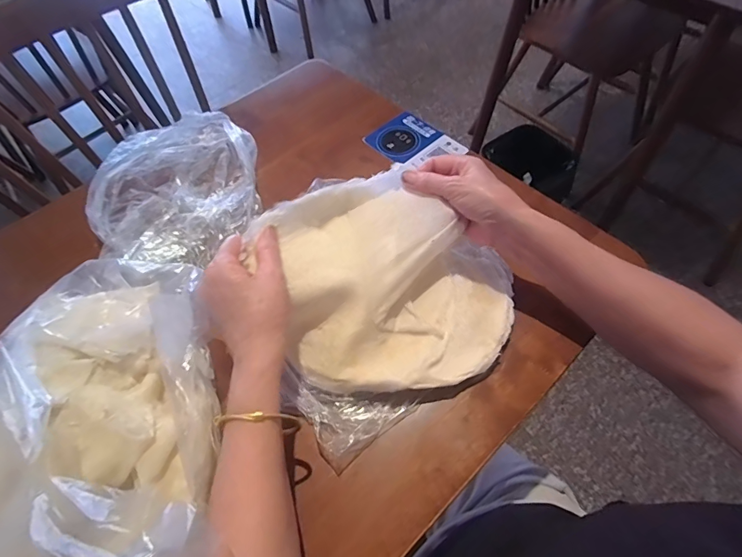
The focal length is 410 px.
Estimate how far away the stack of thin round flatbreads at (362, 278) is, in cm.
40.3
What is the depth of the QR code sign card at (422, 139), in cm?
56.7
